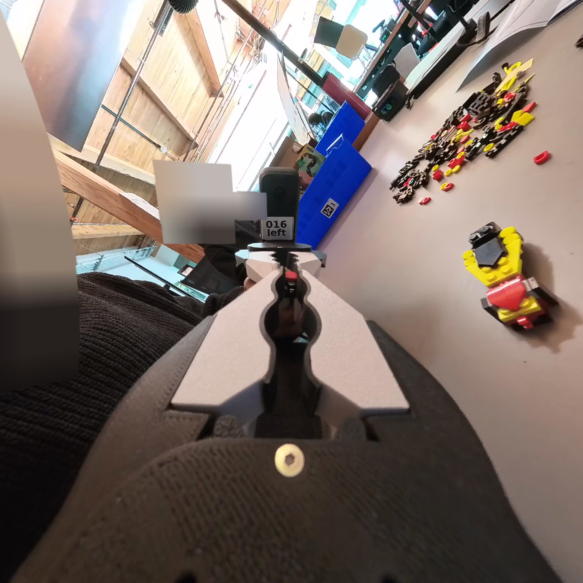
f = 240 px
By my estimate, pixel 263,373 is 7.2 centimetres from the camera.
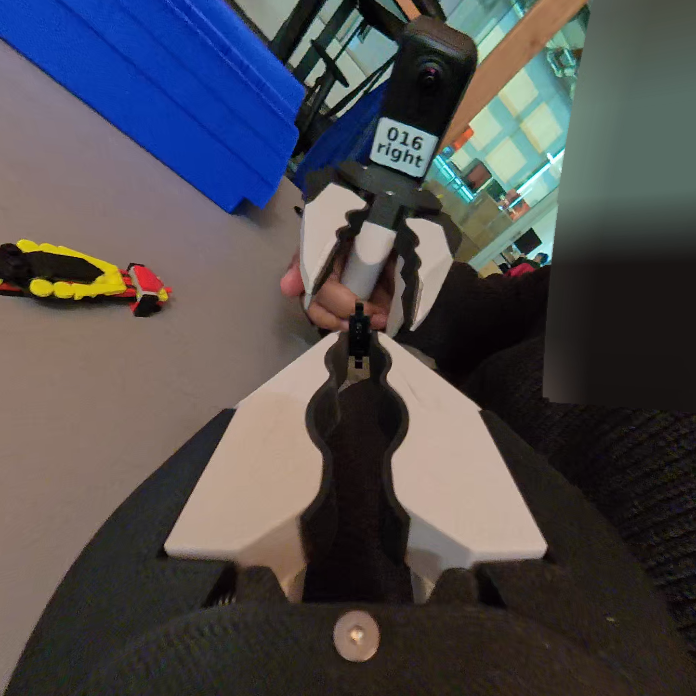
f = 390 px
By my estimate, pixel 20,210 is 21.7 centimetres from the camera.
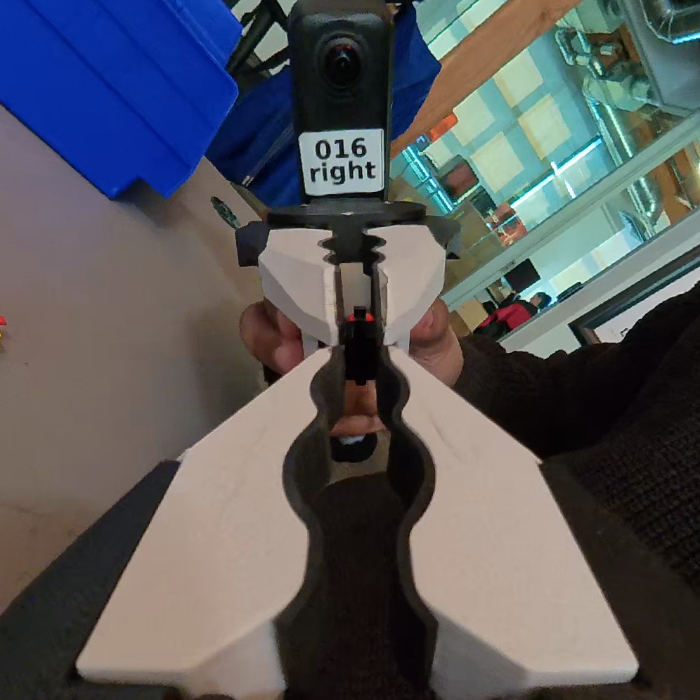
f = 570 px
By my estimate, pixel 443,617 is 6.6 centimetres from the camera.
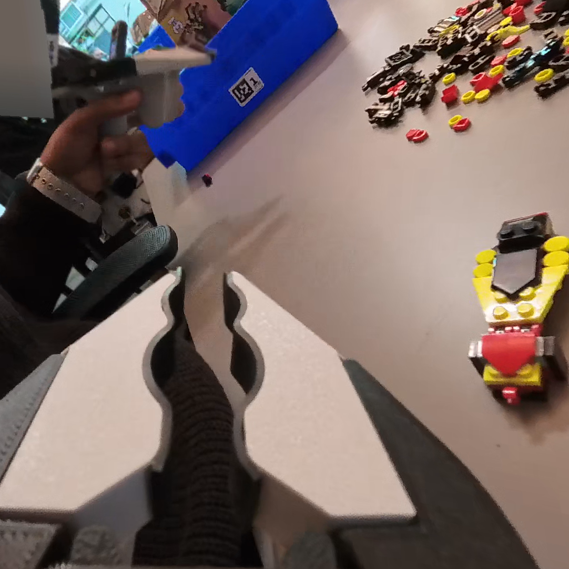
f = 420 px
By my estimate, pixel 504,143 is 26.6 centimetres from the camera.
